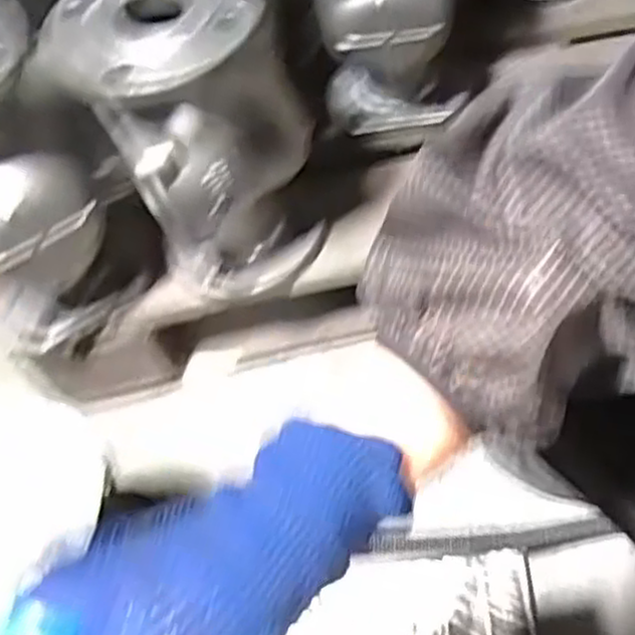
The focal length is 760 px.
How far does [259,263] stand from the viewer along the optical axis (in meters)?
0.778

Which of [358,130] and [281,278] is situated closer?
[281,278]

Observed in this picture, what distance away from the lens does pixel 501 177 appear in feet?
0.812

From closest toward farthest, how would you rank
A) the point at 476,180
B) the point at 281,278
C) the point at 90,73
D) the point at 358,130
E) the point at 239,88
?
the point at 476,180
the point at 90,73
the point at 239,88
the point at 281,278
the point at 358,130

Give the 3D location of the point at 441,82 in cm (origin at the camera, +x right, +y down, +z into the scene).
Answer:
(14.7, -27.6, 87.7)

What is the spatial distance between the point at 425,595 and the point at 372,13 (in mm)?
523

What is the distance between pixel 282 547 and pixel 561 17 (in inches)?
35.47

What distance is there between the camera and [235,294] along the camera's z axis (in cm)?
77.9

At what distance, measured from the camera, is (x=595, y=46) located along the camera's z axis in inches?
36.04

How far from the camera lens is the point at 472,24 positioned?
3.062ft

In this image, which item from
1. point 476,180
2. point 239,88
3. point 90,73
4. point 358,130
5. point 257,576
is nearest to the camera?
point 257,576

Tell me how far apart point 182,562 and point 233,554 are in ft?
0.049

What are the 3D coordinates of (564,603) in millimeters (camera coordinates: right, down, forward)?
(227, 264, 677)

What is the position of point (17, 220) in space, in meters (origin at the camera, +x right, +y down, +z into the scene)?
(-0.231, -0.077, 0.638)

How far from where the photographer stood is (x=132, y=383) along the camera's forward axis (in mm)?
879

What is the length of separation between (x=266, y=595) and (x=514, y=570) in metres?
0.321

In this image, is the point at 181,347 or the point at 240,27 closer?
the point at 240,27

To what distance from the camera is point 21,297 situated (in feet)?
2.481

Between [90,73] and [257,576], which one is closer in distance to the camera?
[257,576]

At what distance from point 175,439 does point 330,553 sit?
0.657 metres

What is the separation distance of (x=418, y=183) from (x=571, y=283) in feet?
0.210

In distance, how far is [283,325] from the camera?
0.882 metres

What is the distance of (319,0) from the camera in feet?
2.482
